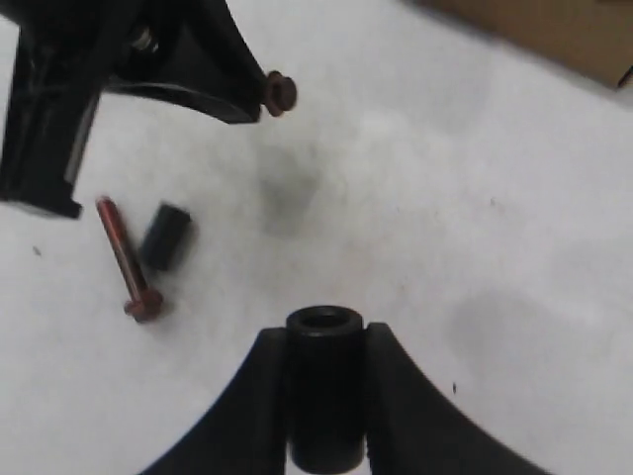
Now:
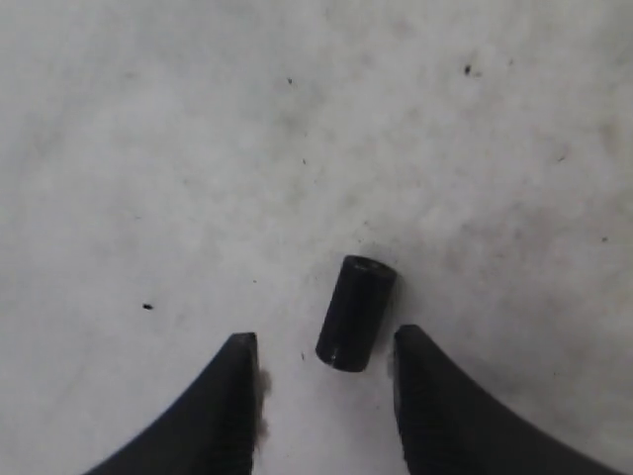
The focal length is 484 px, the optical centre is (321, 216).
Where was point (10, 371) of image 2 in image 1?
out of view
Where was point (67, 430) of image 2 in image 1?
out of view
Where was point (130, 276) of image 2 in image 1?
out of view
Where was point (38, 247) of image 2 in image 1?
out of view
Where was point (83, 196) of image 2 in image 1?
out of view
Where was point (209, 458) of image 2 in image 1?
on the gripper
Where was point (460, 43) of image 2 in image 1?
out of view
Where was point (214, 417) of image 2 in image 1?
on the gripper
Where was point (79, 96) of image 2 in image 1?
out of view
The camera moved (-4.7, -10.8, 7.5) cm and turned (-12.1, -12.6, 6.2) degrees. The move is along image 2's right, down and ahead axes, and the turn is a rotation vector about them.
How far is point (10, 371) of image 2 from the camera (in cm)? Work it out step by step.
In image 1: out of view, so can't triangulate
Estimated depth ≈ 21.0 cm
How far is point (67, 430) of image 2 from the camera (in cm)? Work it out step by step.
In image 1: out of view, so can't triangulate
Estimated depth ≈ 20.2 cm
